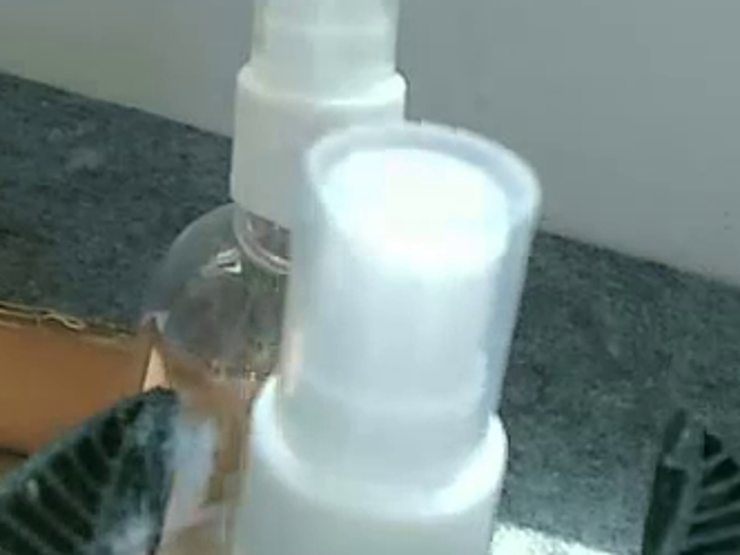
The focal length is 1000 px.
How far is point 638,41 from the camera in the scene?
0.939ft

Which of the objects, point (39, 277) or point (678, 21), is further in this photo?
point (678, 21)

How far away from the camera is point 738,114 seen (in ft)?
0.97

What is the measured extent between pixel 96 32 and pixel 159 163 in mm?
46

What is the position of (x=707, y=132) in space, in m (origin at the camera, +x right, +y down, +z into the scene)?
(0.097, -0.042, 0.302)

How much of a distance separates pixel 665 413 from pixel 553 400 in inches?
1.25

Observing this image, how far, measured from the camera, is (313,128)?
0.402 feet

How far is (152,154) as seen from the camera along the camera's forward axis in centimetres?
30.2

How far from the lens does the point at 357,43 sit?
0.386 ft

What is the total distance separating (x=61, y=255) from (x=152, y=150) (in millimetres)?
56

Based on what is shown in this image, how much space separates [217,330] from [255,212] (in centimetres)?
2.4

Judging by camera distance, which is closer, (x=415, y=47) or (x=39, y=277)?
(x=39, y=277)

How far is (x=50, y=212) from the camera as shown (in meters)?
0.27

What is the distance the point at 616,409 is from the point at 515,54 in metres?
0.10

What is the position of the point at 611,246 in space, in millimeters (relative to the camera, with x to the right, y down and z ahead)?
(77, -10, 330)

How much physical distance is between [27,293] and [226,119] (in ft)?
0.31

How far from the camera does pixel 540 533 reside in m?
0.24

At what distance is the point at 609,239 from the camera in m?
0.33

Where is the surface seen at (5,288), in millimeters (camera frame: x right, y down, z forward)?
(-92, 3, 248)

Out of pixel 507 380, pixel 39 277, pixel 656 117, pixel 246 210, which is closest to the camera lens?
pixel 246 210

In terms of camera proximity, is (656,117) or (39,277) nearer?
(39,277)

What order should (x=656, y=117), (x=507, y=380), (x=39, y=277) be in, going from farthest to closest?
1. (x=656, y=117)
2. (x=507, y=380)
3. (x=39, y=277)

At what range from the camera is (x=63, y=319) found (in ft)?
0.64
